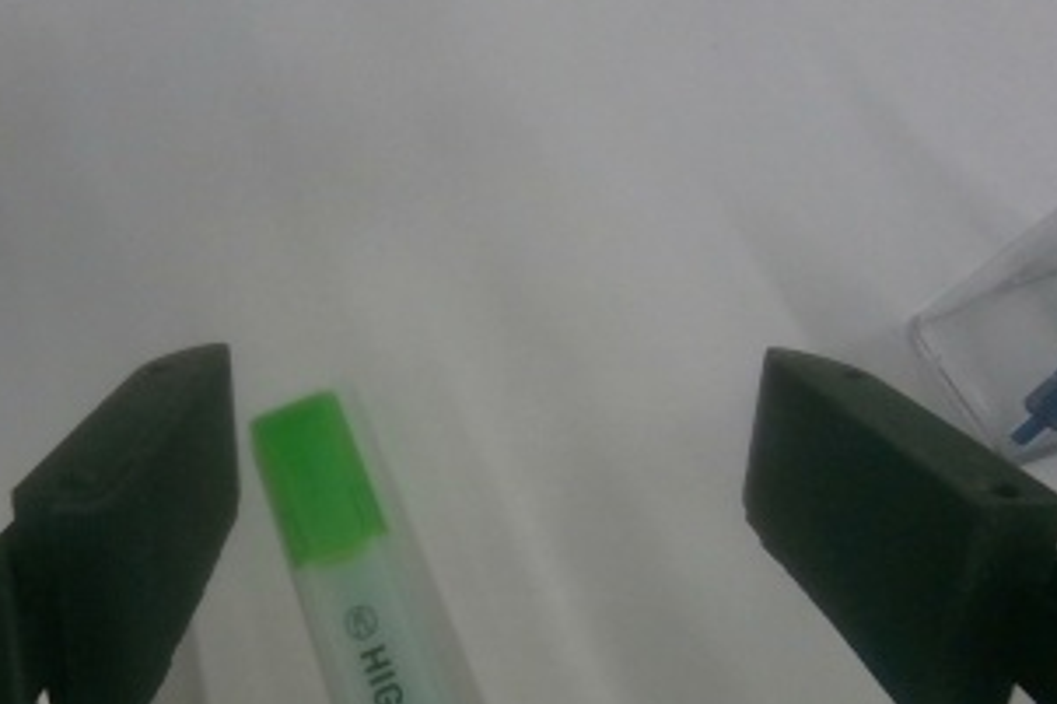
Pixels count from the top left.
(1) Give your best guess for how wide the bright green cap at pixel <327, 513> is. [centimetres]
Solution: 2.3 centimetres, roughly.
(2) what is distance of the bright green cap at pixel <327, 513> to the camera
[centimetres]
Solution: Somewhere near 18.2 centimetres.
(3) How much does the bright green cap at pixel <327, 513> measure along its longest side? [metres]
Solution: About 0.039 metres, I think.
